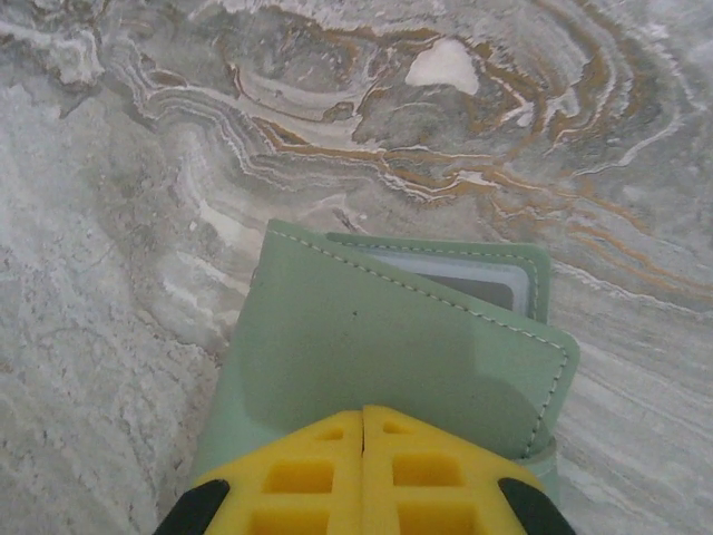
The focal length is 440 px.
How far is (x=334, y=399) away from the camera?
92mm

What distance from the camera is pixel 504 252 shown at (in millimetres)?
98

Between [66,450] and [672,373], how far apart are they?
14.5 cm

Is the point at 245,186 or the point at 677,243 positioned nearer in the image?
the point at 677,243

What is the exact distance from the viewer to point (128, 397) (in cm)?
11.1

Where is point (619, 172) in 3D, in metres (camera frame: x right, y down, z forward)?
(0.061, -0.022, 0.101)

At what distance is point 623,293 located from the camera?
3.72 inches

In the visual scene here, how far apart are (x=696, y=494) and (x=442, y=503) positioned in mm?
62

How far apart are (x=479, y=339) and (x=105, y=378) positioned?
9.6 centimetres

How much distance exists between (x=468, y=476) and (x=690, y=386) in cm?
5.7

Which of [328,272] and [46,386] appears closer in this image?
[328,272]

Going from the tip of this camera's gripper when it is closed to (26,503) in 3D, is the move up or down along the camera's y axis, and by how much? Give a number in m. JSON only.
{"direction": "down", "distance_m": 0.025}

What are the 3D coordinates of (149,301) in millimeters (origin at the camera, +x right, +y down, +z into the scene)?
(-56, 9, 117)

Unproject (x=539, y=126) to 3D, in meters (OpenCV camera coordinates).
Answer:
(0.047, -0.037, 0.112)

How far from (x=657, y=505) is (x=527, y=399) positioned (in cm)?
3.7

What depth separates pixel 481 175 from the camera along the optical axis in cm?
11.3

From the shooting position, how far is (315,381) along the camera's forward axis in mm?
93

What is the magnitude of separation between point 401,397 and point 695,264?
0.070 m

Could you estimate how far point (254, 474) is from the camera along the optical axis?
0.217ft

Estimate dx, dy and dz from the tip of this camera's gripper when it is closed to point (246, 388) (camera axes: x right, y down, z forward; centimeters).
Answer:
(-2.6, -0.8, 0.5)

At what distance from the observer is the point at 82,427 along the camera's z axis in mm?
112

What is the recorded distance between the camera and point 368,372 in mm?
90

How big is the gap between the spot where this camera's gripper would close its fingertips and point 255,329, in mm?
33

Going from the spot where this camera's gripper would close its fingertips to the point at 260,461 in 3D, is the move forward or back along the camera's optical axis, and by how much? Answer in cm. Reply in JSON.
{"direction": "back", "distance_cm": 2.4}
